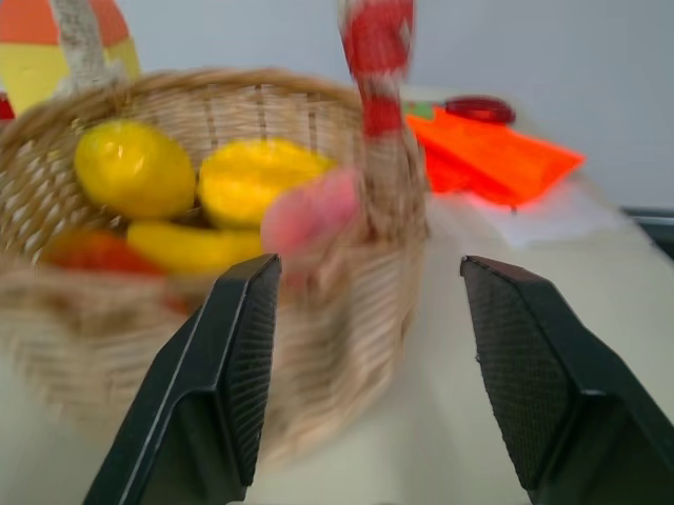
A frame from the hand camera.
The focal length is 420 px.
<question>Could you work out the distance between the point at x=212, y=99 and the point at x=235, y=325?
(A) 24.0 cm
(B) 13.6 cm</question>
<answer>(A) 24.0 cm</answer>
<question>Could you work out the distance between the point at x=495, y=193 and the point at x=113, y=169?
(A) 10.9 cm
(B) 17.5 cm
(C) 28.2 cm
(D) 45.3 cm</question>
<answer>(C) 28.2 cm</answer>
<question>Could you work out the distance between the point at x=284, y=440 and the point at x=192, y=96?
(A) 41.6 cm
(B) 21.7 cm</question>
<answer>(B) 21.7 cm</answer>
